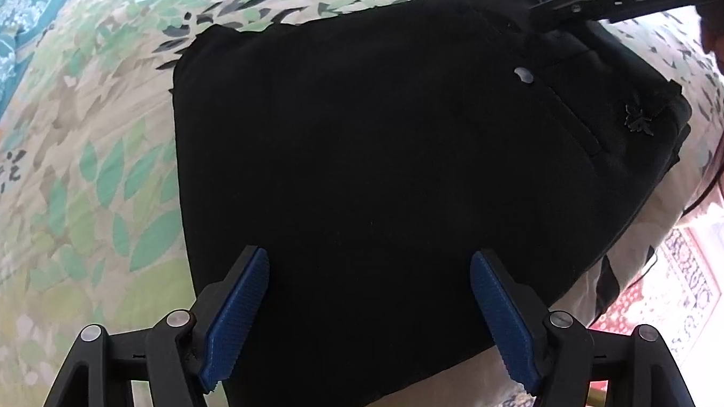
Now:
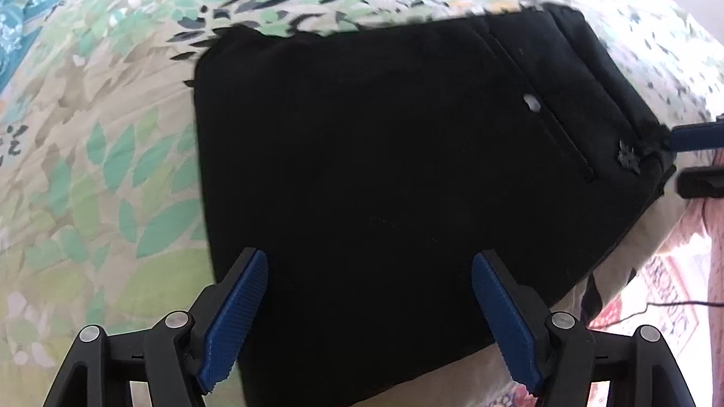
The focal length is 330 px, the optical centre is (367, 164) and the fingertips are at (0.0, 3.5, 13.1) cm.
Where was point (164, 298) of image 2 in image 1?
[159, 309]
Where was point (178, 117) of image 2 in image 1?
[165, 127]
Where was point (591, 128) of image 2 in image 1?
[592, 97]
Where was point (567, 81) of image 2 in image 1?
[562, 51]
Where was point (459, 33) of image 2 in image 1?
[443, 10]
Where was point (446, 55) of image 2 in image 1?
[431, 34]
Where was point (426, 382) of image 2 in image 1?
[431, 386]
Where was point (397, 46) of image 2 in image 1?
[379, 29]
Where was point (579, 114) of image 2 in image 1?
[576, 81]
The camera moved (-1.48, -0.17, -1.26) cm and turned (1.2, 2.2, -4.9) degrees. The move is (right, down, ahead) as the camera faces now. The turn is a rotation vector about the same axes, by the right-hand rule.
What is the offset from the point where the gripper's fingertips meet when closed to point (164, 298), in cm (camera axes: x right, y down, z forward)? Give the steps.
In image 1: (159, 309)
Lens distortion: too large to triangulate
Estimated depth: about 16.0 cm
Right of the camera: about -12.3 cm
Down from the camera: about 8.1 cm
Offset = (right, down, depth) - fingertips = (-12.3, 8.1, 16.0) - (0.0, 3.5, 13.1) = (-12.3, 4.6, 2.9) cm
Between the fingers? no
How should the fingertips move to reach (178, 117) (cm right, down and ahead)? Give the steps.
In image 1: (165, 127)
Lens distortion: too large to triangulate
Estimated depth: about 24.0 cm
Right of the camera: about -15.6 cm
Down from the camera: about -3.9 cm
Offset = (right, down, depth) - fingertips = (-15.6, -3.9, 24.0) - (0.0, 3.5, 13.1) = (-15.6, -7.4, 10.9) cm
Between the fingers? no
